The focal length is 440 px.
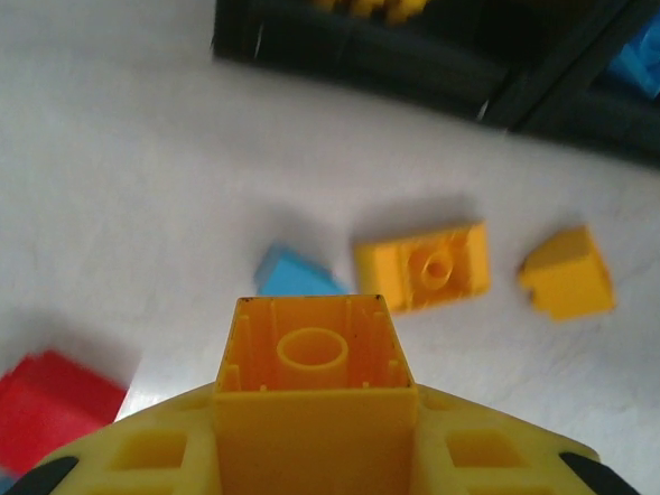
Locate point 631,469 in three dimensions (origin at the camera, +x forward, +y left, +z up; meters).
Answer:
(0.265, -0.177, -0.131)

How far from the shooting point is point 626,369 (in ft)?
0.83

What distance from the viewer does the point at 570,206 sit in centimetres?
22.8

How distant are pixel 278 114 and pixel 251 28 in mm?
47

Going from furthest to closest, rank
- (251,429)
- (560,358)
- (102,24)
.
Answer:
(560,358)
(102,24)
(251,429)

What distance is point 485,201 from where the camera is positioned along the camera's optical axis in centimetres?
21.6

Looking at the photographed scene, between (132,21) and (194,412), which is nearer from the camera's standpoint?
(194,412)

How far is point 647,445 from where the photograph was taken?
26.5 cm

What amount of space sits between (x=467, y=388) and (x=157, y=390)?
0.15 metres

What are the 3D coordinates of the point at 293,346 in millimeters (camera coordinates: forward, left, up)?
(86, 7, -19)

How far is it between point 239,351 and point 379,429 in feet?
0.09

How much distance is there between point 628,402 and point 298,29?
0.874 feet

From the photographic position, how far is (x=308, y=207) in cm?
19.7

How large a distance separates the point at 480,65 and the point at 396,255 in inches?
3.13

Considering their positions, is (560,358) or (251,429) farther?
(560,358)

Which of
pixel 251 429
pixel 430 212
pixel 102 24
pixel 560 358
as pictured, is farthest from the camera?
pixel 560 358

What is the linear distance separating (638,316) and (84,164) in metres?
0.29

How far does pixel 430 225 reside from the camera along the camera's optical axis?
0.21 metres

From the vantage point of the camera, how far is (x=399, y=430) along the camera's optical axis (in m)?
0.07

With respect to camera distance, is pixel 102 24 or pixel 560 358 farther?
pixel 560 358

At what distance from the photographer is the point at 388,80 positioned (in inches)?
6.39

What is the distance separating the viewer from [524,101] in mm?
167

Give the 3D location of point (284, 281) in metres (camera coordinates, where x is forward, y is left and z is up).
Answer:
(0.168, 0.018, -0.013)
